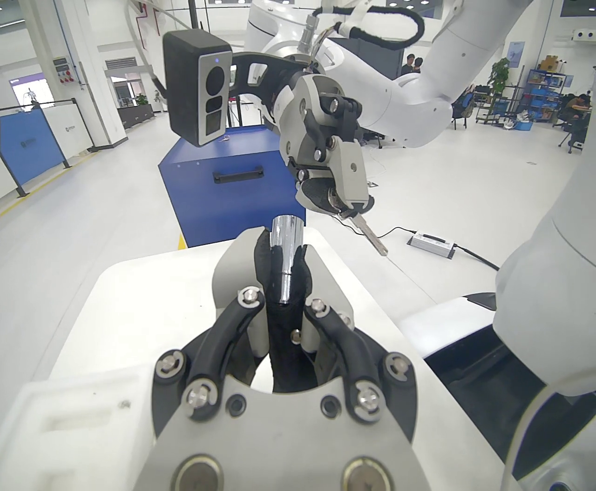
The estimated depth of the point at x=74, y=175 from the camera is 350.3 centimetres.
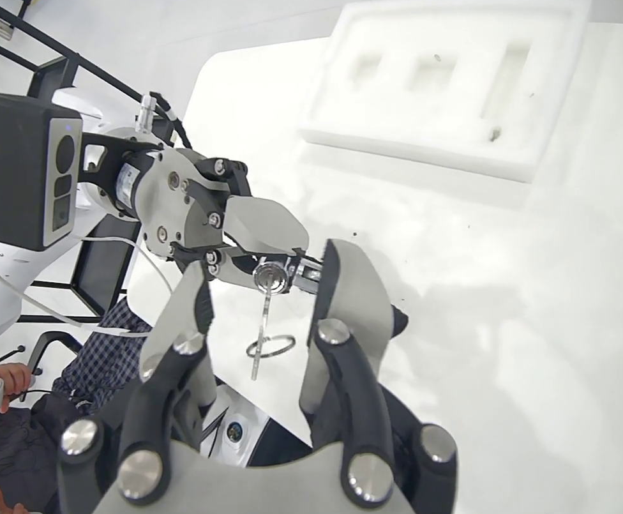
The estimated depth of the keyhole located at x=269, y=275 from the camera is 16.3 centimetres.
